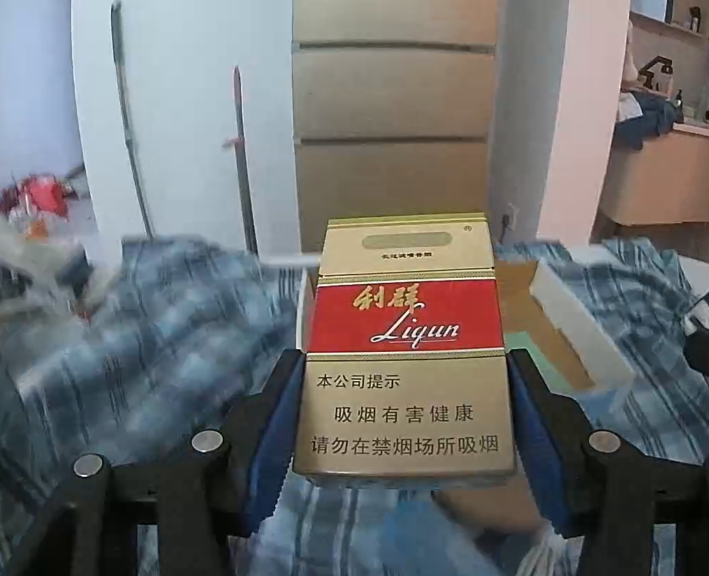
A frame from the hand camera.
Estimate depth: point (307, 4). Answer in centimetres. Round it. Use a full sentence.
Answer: The range from the camera to point (307, 4) is 85 cm.
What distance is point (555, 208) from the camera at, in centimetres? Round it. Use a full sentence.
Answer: From the viewpoint of this photo, point (555, 208) is 130 cm away.
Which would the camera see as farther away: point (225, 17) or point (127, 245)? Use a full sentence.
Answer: Depth comparison of point (225, 17) and point (127, 245): the farther is point (225, 17).
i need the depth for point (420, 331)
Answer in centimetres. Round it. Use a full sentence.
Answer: Point (420, 331) sits 12 cm from the camera.
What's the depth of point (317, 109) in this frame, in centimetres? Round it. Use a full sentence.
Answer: The z-distance from the camera to point (317, 109) is 100 cm.
